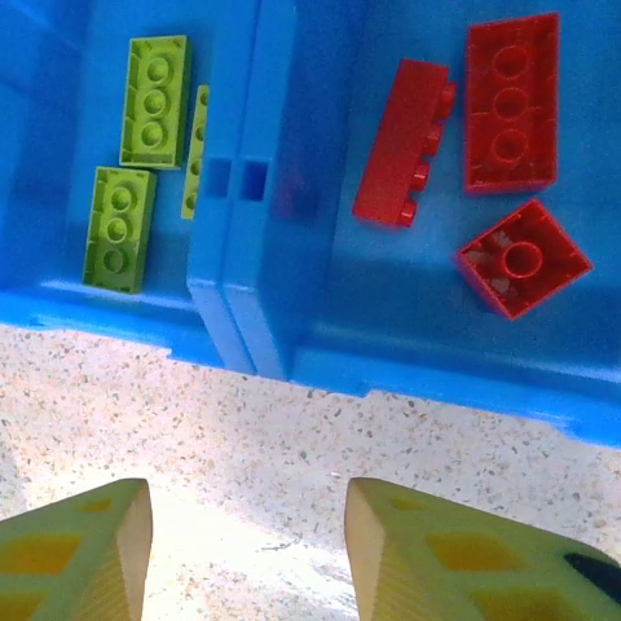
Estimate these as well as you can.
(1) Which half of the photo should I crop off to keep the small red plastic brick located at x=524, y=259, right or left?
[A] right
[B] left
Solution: B
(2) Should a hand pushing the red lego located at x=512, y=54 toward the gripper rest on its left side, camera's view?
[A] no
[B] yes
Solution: A
